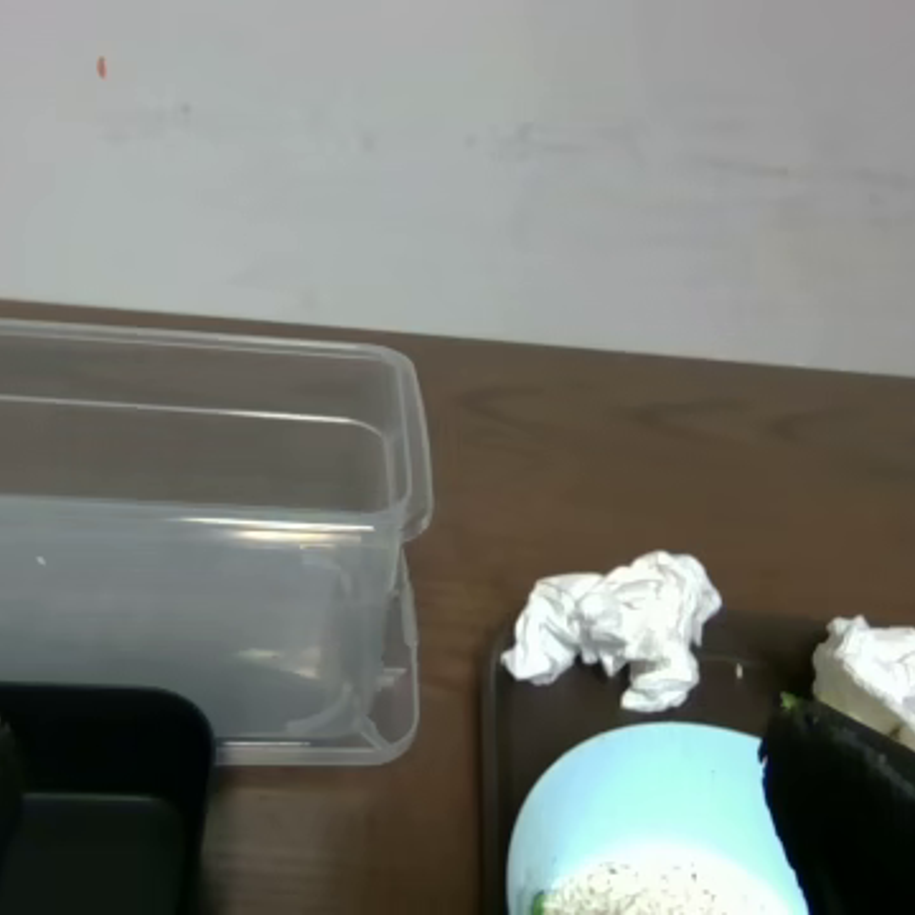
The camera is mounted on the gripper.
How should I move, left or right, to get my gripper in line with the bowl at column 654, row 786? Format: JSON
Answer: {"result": "right"}
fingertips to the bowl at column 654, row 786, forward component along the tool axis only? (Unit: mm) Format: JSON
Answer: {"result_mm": 111}
